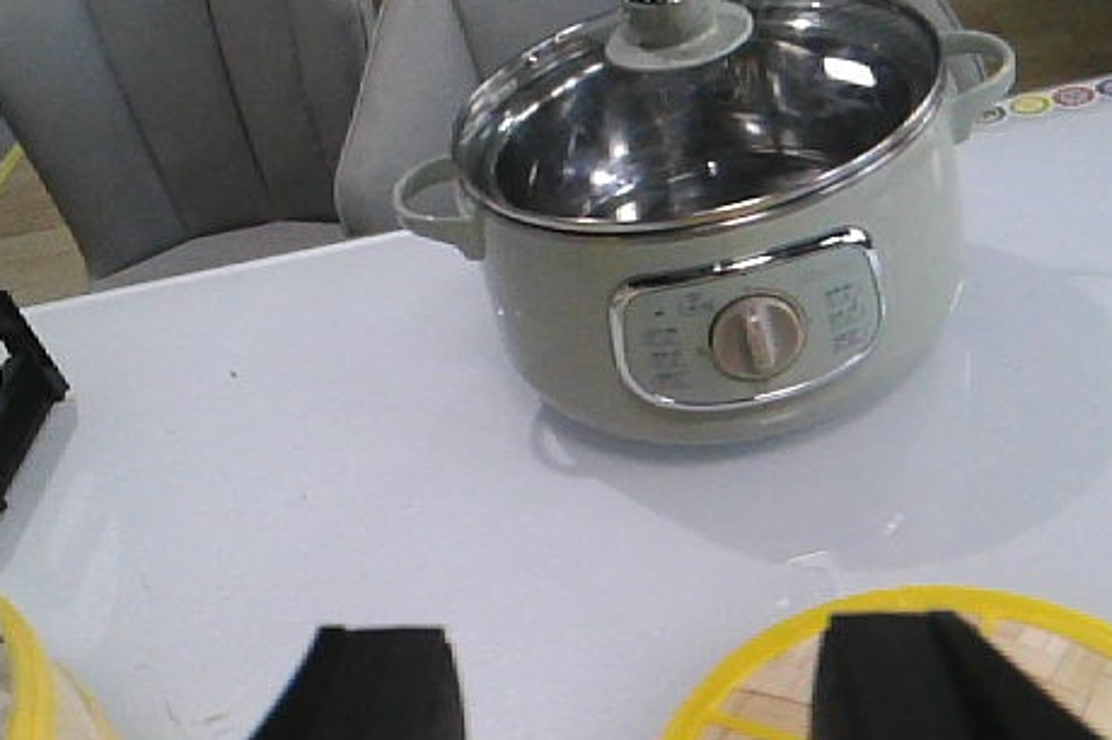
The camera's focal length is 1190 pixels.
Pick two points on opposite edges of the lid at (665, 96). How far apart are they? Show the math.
True size ≈ 23.5 cm
Edge pixels: (472, 96), (936, 96)
Apparent size = 936 - 472 = 464 px
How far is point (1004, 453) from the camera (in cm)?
55.2
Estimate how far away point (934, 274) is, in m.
0.56
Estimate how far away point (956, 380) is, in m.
0.60
